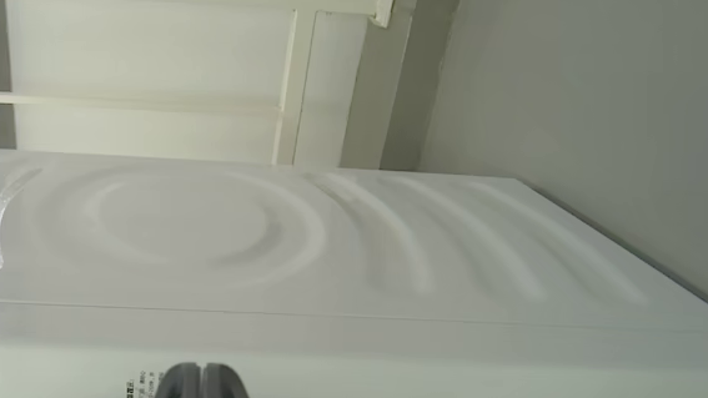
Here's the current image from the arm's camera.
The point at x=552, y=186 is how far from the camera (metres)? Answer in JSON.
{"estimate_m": 0.78}
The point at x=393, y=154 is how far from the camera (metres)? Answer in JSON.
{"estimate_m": 1.07}
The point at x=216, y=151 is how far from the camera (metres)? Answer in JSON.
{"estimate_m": 1.15}
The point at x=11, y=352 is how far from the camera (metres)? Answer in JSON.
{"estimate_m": 0.33}
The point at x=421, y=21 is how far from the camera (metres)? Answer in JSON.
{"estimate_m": 1.01}
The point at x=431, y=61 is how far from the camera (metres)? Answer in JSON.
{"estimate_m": 1.03}
